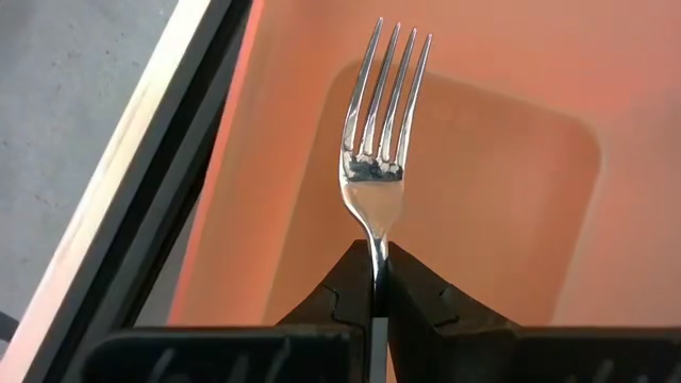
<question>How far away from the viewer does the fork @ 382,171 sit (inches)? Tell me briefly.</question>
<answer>The depth of the fork @ 382,171 is 3.8 in.</answer>
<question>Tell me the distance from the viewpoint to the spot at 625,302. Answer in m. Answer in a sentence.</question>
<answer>Along the camera's viewing axis, the spot at 625,302 is 0.129 m out.</answer>
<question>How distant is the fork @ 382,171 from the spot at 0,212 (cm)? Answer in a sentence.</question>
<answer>The 3D distance between the spot at 0,212 and the fork @ 382,171 comes to 134.7 cm.</answer>
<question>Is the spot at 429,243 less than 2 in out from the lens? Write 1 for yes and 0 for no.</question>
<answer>0</answer>
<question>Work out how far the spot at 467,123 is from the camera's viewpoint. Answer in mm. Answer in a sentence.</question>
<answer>The range from the camera to the spot at 467,123 is 128 mm.</answer>
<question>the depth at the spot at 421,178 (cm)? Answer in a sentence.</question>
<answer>Measured from the camera, the spot at 421,178 is 12.9 cm away.</answer>
